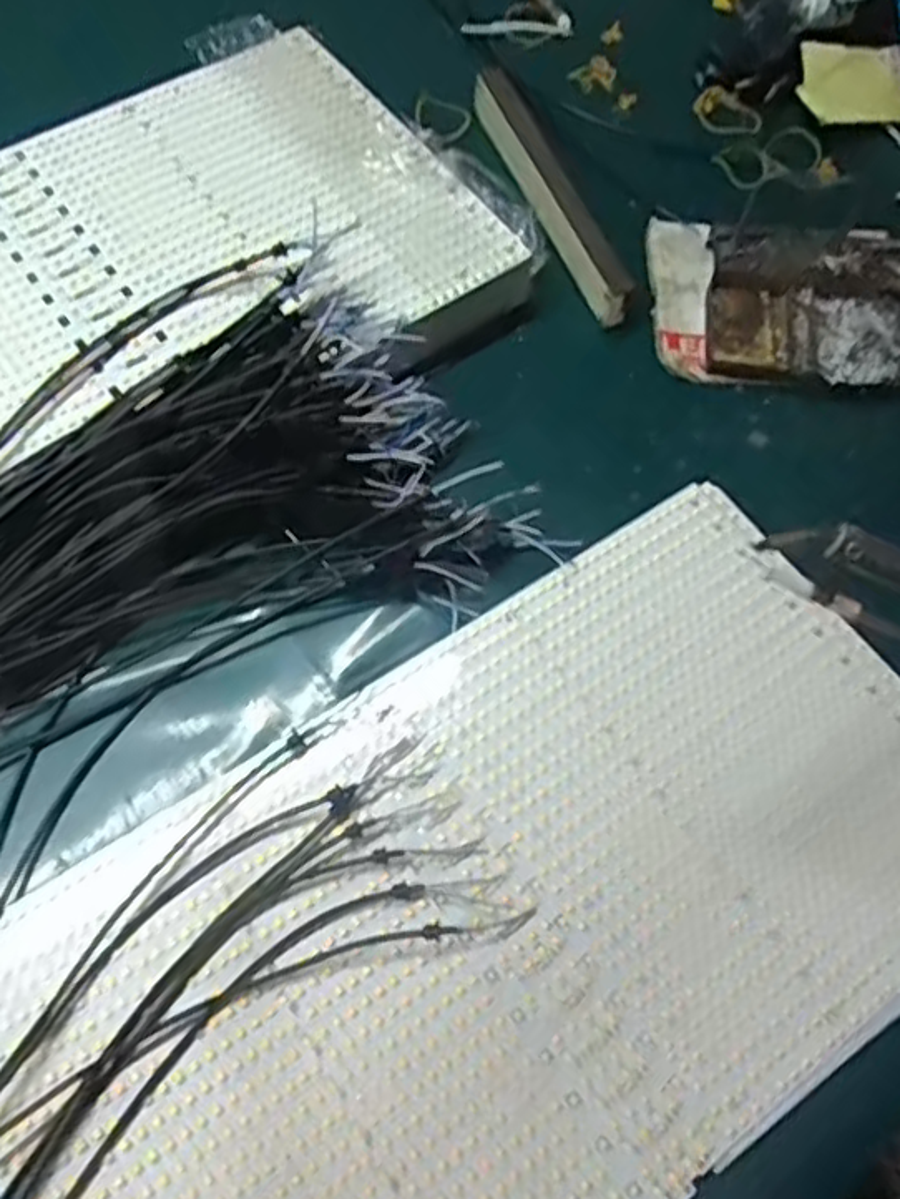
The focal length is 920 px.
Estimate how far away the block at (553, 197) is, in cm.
56.9
